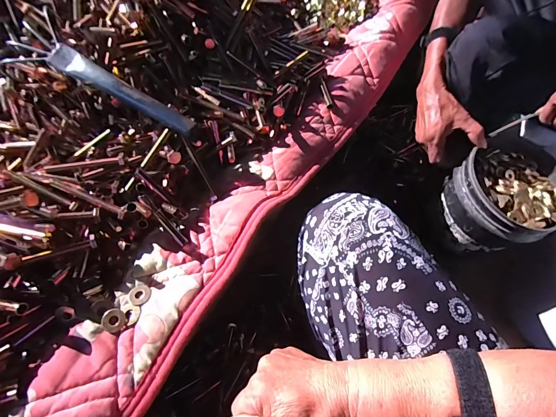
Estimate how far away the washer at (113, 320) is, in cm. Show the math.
Opposite edges: (100, 321), (126, 321)
Physical size parallel to the image plane ≈ 2.9 cm
Apparent size = 126 − 100 = 26 px
Focal length ≈ 320 px
Distance from the camera = focal length × physical size / apparent size = 320 × 2.9 / 26 = 35.7 cm
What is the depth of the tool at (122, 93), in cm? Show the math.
Opposite edges: (51, 51), (191, 131)
Physical size parallel to the image plane ≈ 21.9 cm
Apparent size = √((191 − 51)² + (131 − 51)²) = 161 px
Distance from the camera = focal length × physical size / apparent size = 320 × 21.9 / 161 = 43.5 cm
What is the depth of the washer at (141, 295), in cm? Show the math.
Opposite edges: (128, 294), (151, 294)
Physical size parallel to the image plane ≈ 2.6 cm
Apparent size = 151 − 128 = 23 px
Distance from the camera = focal length × physical size / apparent size = 320 × 2.6 / 23 = 36.2 cm
